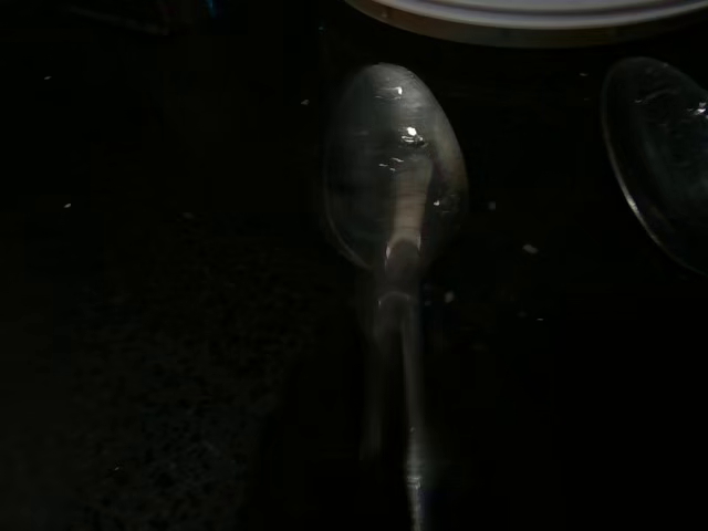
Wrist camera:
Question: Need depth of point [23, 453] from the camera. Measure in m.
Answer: Approx. 0.131 m.

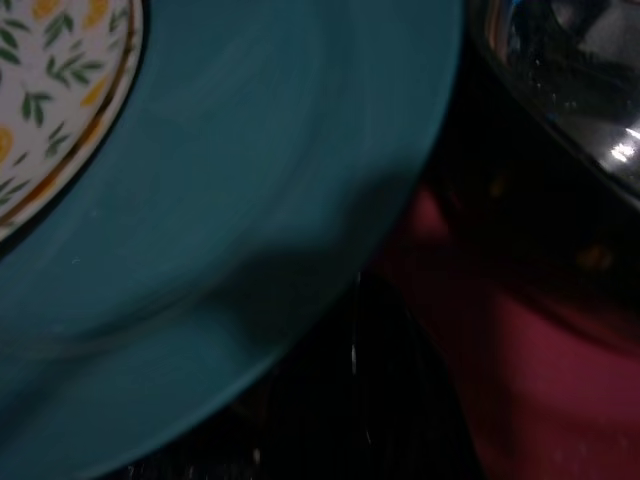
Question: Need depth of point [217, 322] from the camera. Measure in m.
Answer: Approx. 0.076 m.

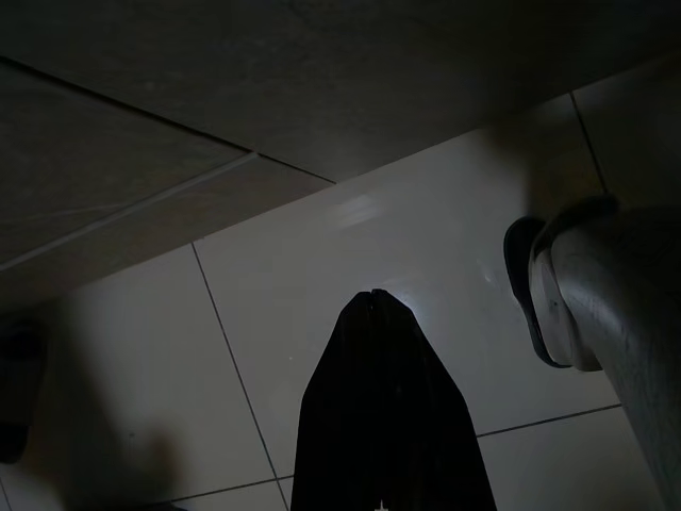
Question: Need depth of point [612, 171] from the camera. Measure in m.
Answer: Approx. 0.562 m.

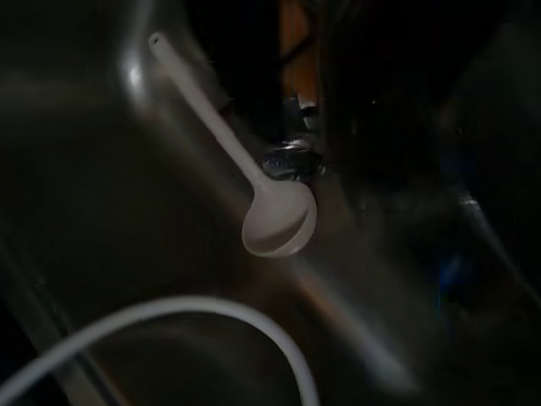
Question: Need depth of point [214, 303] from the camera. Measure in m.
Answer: Approx. 0.372 m.

